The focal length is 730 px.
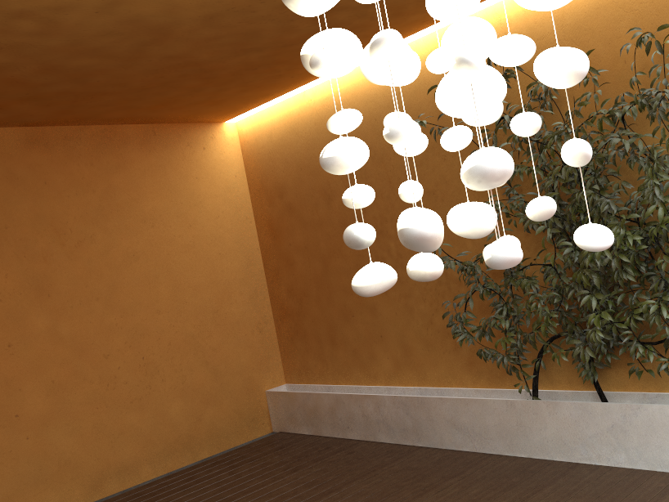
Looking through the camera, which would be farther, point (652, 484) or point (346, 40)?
point (652, 484)

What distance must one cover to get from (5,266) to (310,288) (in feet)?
8.19

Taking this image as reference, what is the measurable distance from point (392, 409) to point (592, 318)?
7.08 ft

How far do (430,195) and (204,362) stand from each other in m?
2.63

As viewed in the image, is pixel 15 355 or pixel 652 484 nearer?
pixel 652 484

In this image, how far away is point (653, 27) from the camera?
4.00 metres

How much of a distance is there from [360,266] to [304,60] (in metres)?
4.32

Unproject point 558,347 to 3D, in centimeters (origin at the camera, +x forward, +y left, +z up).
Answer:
(463, -145, -62)

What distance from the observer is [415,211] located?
4.79 feet

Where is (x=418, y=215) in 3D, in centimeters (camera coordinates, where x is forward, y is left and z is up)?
(145, -17, 7)

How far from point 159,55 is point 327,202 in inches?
83.9

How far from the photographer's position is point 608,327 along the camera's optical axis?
406 centimetres

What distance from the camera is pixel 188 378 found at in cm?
645

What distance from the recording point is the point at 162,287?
6.39 meters

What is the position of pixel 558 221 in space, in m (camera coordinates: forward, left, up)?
(4.27, -1.33, 0.18)

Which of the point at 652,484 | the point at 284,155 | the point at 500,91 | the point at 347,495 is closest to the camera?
the point at 500,91

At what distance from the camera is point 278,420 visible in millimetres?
6851

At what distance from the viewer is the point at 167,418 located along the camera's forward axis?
6.27 meters

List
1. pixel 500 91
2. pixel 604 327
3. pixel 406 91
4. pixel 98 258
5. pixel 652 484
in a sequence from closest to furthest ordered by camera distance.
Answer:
pixel 500 91 → pixel 652 484 → pixel 604 327 → pixel 406 91 → pixel 98 258

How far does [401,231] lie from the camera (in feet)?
4.80

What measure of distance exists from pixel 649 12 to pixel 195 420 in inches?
188

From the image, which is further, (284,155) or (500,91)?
(284,155)

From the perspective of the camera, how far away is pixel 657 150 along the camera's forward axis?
3.82m
